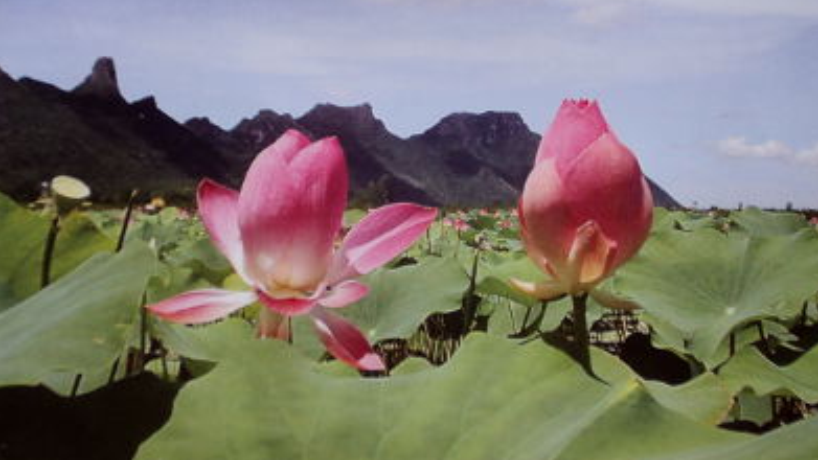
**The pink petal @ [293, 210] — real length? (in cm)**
approximately 9.4 centimetres

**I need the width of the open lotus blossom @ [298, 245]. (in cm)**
approximately 19.4 centimetres

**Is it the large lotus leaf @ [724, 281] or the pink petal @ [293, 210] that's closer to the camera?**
the pink petal

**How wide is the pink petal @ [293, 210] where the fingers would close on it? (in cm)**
approximately 6.4 centimetres

